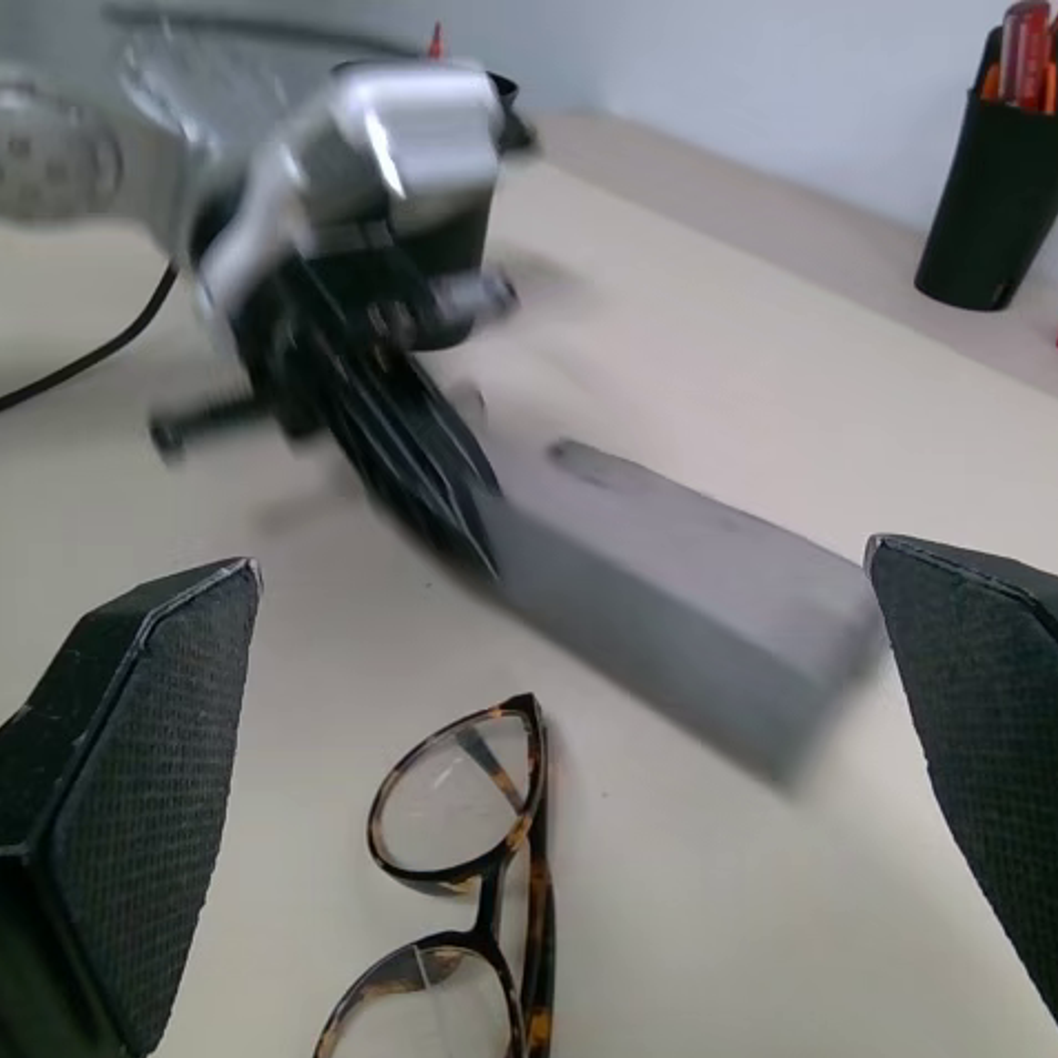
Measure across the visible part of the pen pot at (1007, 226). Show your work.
Physical size ~ 11.2 cm
Endpoints: (983, 309), (1042, 114)
Size in the image = sqrt((1042 - 983)**2 + (309 - 114)**2) = 204 px
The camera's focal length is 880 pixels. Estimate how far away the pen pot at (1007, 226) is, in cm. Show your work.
Distance = focal length * physical size / size in the image = 880 * 11.2 / 204 = 48.3 cm
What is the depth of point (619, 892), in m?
0.206
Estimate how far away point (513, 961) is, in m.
0.191
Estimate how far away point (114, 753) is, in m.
0.065
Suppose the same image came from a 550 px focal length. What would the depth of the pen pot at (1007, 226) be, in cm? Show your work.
Distance = focal length * physical size / size in the image = 550 * 11.2 / 204 = 30.2 cm
